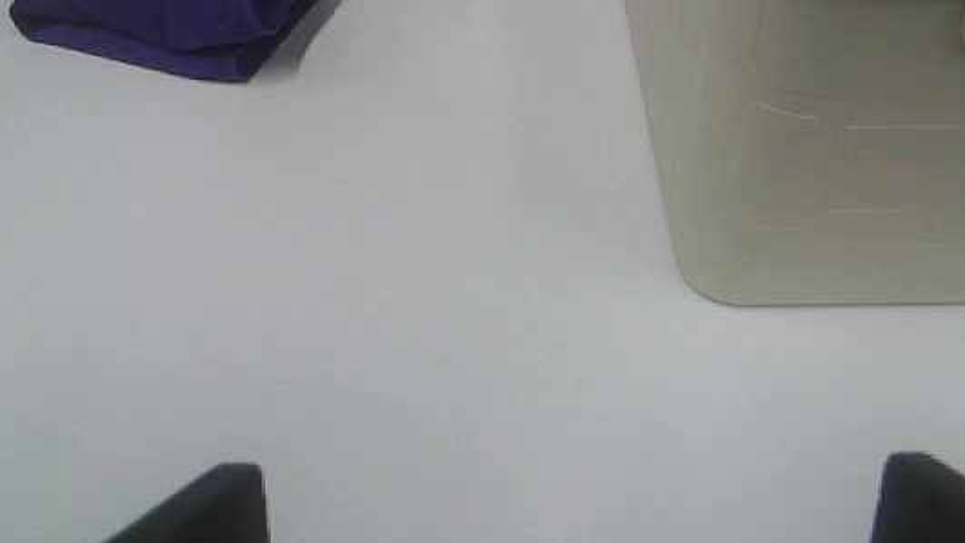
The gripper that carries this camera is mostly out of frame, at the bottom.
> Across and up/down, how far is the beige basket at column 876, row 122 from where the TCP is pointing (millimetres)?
119 mm right, 9 mm up
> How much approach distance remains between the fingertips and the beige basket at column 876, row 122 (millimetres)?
232 mm
